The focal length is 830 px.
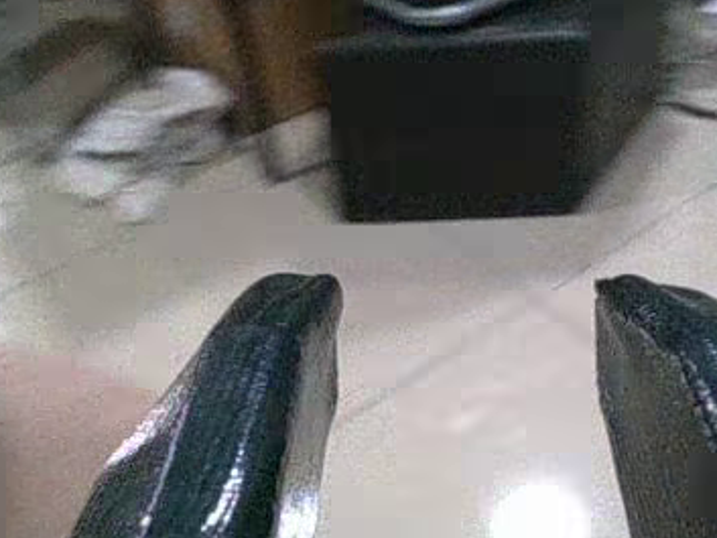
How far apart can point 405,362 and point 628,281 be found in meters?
0.93

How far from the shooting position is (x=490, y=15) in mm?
1041

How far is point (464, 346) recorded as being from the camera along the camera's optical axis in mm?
1023

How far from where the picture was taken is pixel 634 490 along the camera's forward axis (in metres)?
0.09

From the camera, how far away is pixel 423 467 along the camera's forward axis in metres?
0.92

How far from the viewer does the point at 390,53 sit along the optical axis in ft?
3.39

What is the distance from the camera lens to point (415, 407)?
972 millimetres

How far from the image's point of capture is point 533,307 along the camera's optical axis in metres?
1.05

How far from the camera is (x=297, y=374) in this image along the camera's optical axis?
0.07m

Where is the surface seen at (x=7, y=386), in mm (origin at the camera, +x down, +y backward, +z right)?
(79, -573, -235)

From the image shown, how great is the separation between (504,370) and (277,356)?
942 millimetres

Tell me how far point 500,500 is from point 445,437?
3.76 inches

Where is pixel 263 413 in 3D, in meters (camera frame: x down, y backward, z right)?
(0.012, -0.068, -0.008)

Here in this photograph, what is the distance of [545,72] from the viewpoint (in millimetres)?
1027

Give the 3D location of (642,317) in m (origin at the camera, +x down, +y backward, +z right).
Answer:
(0.005, -0.085, 0.029)
